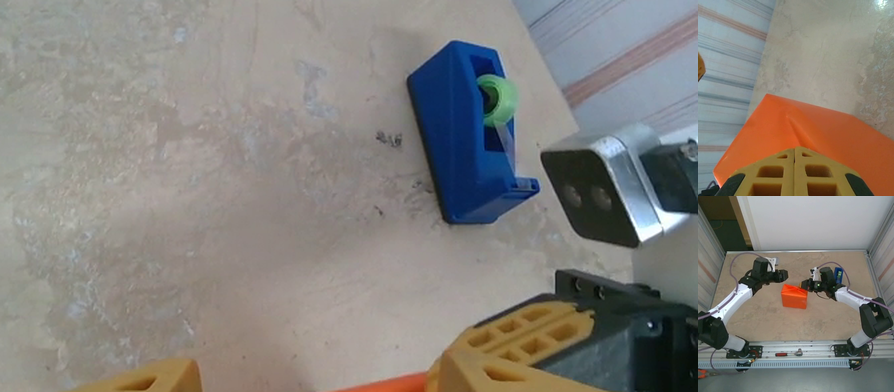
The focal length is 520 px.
**Question:** How far must the arm move sideways so the gripper is aligned with the green roll located at (496, 102), in cm? A rough figure will do.
**Answer:** right by 16 centimeters

